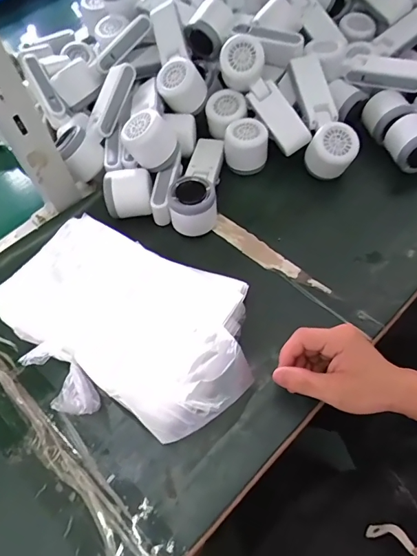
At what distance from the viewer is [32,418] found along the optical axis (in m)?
0.44

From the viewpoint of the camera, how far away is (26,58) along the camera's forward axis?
642 millimetres

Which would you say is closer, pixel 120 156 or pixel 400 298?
pixel 400 298

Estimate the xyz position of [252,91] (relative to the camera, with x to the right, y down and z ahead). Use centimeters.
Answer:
(5.9, -25.1, 58.9)

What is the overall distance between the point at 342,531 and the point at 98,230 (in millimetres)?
461

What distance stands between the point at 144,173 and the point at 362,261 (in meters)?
0.29

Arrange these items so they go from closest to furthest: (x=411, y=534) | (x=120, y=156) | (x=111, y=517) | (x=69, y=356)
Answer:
1. (x=111, y=517)
2. (x=69, y=356)
3. (x=411, y=534)
4. (x=120, y=156)

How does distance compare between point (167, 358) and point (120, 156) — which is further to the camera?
point (120, 156)

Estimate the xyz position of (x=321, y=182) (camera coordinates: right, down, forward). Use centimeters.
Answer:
(15.2, -12.8, 57.9)

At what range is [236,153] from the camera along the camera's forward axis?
0.58 metres

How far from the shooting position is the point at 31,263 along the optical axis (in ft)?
1.58

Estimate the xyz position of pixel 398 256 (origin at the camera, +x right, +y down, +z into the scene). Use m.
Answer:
(0.227, -0.026, 0.511)

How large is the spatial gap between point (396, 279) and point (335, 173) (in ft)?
0.53

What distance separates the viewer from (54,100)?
0.63 metres

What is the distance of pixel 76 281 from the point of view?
478 mm

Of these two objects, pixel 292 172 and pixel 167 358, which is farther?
pixel 292 172

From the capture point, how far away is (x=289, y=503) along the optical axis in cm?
52.3

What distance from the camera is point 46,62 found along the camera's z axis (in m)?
0.65

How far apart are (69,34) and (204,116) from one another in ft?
1.20

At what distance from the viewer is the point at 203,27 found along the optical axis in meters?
0.61

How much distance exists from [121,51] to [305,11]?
27.3 cm

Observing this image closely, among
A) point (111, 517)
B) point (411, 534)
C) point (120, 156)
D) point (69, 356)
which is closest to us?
point (111, 517)

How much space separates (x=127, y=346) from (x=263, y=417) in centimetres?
16.0
